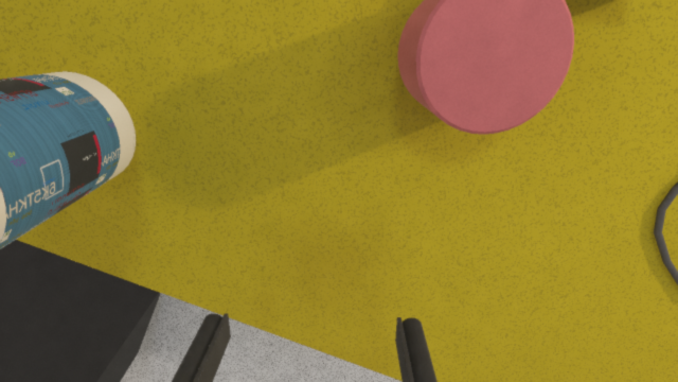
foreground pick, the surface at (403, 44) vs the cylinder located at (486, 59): the cylinder located at (486, 59)
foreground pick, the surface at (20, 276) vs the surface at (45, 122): the surface at (45, 122)
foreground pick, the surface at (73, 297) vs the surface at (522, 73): the surface at (522, 73)
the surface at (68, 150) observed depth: 0.143 m
